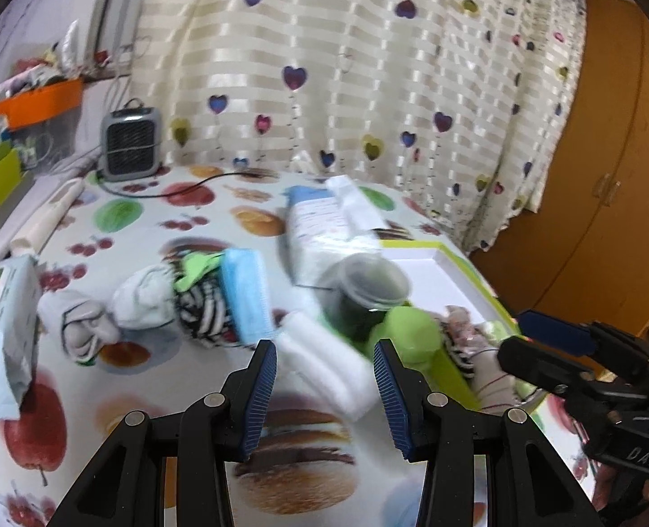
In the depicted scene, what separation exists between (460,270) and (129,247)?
0.46 meters

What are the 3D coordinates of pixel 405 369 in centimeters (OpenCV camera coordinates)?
(3.0, 3.9, 9.3)

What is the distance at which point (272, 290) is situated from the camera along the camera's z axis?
28.8 centimetres

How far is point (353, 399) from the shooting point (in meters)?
0.20

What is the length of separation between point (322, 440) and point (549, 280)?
1.04 metres

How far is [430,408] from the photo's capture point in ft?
0.23

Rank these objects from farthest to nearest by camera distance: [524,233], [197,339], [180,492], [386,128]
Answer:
[524,233] > [386,128] > [197,339] > [180,492]

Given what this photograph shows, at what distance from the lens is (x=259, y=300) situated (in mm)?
226

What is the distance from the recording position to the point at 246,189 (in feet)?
1.51

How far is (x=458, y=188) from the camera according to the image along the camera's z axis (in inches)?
33.79

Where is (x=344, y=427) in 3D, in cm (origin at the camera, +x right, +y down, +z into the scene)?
(1.6, 12.8, 18.9)

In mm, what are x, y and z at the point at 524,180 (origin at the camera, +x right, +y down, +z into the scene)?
(727, -309, 781)

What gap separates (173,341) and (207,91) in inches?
21.33

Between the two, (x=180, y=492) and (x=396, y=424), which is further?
(x=396, y=424)

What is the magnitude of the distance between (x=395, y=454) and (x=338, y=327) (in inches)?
5.22

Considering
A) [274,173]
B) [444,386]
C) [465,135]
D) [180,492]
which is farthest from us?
[465,135]

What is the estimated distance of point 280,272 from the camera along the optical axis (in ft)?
1.02

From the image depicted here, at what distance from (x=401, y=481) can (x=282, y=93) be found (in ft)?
2.42

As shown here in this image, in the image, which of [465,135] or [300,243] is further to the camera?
[465,135]

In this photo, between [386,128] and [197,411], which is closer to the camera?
[197,411]

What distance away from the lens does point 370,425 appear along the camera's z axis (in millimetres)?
194

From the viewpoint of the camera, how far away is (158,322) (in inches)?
7.68

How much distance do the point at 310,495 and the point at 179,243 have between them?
30.0cm
